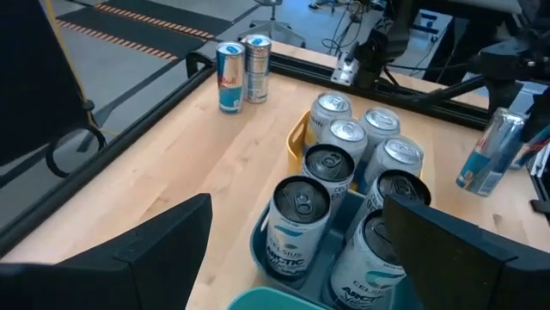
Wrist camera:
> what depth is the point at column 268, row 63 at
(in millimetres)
about 581 mm
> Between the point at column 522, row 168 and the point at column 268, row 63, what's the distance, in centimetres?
about 56.3 cm
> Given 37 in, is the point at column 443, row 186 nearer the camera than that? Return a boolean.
true
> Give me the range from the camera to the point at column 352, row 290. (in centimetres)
about 27.2 cm
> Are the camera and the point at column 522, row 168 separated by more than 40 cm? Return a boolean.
true
